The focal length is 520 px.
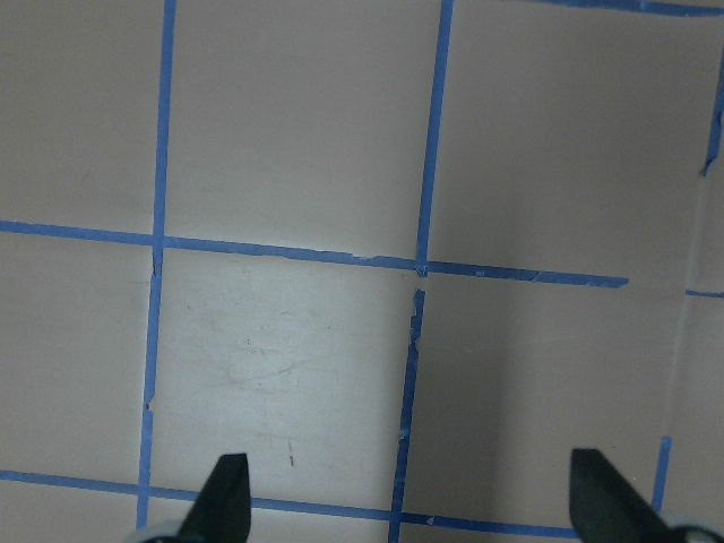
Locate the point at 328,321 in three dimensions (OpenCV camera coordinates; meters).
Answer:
(-0.033, 0.044, 0.482)

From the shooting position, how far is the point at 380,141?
1.528 ft

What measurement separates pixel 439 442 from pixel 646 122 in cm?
34.1

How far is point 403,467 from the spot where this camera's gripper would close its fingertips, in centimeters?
35.6

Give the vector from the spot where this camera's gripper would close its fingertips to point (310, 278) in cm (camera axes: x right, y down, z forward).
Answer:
(-6.2, -5.3, 31.8)

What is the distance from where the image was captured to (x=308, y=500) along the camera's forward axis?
0.498 meters

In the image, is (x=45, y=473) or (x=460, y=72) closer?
(x=460, y=72)

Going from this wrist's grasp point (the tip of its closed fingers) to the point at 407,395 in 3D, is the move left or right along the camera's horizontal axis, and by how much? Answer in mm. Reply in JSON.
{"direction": "right", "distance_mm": 27}

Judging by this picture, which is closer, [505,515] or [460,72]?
[460,72]

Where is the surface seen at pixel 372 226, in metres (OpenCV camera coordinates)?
(0.007, -0.042, 0.473)

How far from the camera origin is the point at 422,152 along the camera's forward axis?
46.6 cm

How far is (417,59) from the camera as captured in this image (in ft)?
1.504

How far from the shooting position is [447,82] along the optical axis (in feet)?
1.508

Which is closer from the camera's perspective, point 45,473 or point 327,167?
point 327,167

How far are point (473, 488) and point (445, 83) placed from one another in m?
0.371

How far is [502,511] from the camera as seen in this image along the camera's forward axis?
494 millimetres

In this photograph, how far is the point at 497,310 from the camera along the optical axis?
0.477 meters

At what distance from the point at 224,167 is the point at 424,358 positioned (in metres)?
0.250

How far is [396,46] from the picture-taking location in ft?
1.502

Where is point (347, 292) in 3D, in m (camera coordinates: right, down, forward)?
(-0.016, 0.017, 0.479)

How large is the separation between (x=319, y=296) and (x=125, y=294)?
18.0 cm

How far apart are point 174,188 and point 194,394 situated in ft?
0.628

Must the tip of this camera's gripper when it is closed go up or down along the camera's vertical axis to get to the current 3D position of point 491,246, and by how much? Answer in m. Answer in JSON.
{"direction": "up", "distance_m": 0.082}

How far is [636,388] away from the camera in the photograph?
0.480 meters

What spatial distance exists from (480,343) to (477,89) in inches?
8.88
